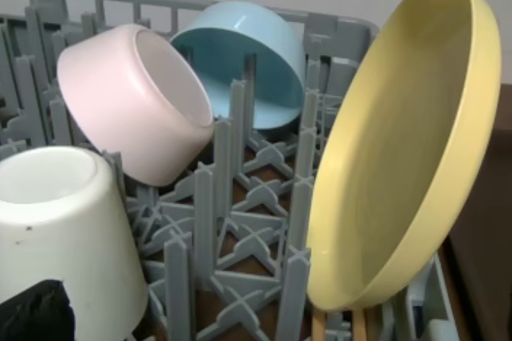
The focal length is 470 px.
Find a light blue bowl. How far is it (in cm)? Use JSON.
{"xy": [237, 28], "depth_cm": 34.1}
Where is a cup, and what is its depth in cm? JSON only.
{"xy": [50, 210], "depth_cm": 19.5}
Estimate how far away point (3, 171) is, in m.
0.21
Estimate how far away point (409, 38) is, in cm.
29.8
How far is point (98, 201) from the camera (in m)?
0.21
